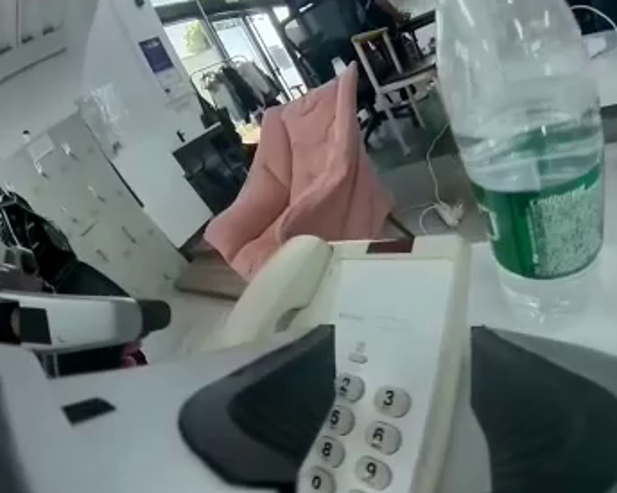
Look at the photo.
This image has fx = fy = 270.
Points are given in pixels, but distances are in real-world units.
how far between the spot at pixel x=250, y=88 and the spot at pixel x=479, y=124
Approx. 410.8 cm
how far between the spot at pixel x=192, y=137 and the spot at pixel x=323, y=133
Approx. 278.6 cm
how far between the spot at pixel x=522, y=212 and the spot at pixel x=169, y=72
Approx. 406.7 cm
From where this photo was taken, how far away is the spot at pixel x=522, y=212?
Approx. 8.4 cm
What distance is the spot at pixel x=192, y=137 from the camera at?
Approx. 326.2 cm
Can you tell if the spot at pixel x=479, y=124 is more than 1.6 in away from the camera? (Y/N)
Y
